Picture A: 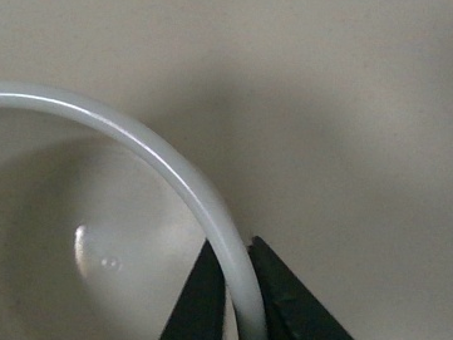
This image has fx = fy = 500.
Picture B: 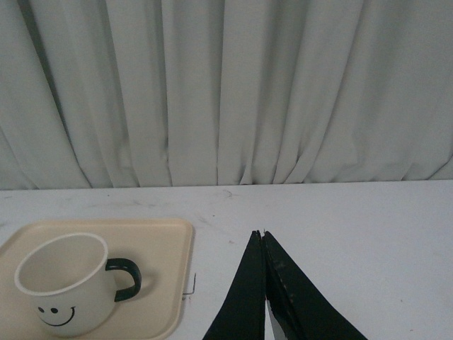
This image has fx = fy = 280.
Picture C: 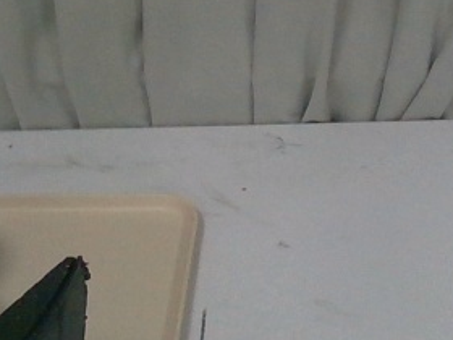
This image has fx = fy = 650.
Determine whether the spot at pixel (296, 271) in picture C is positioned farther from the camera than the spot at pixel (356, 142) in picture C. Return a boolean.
false
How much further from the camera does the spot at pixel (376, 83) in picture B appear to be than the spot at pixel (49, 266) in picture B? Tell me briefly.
15.1 cm more distance.
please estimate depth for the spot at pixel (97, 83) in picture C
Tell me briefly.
About 59.9 cm.
